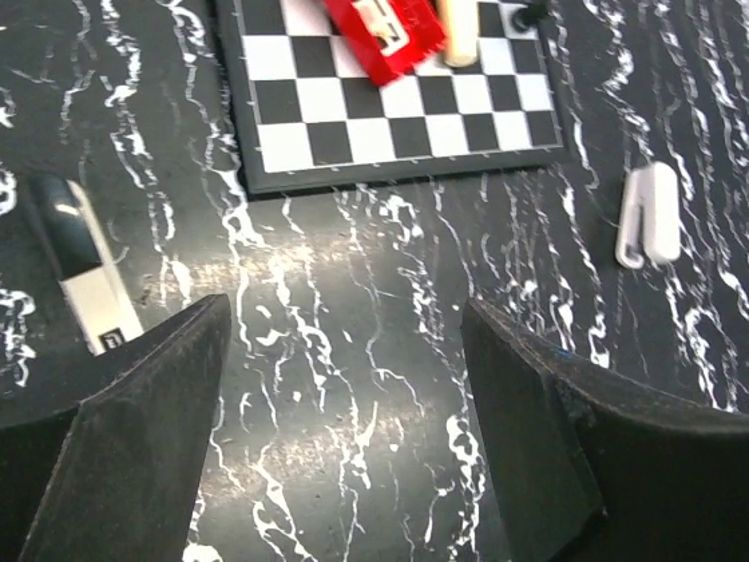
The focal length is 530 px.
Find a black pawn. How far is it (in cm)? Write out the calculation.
Location: (526, 19)
Edges: (512, 26), (547, 6)
Size in pixels = √((547 - 512)² + (26 - 6)²) = 40 px
True size ≈ 3.6 cm
Distance = focal length · true size / size in pixels = 530 · 3.6 / 40 = 47.7 cm
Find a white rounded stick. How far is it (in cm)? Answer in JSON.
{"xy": [463, 10], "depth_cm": 43.9}
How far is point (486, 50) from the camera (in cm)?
47.7
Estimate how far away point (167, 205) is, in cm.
37.7
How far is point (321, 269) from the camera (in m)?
0.413
